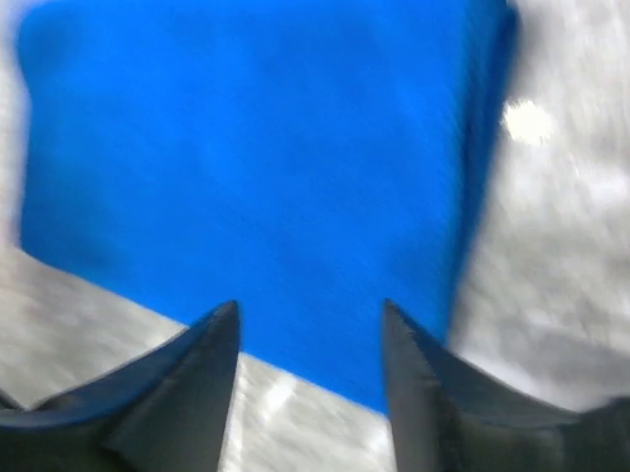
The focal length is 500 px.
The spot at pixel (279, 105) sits 226mm from the camera.
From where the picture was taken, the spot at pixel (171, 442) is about 88mm away.
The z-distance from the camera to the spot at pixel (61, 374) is 361mm.
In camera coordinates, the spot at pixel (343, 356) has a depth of 215mm.
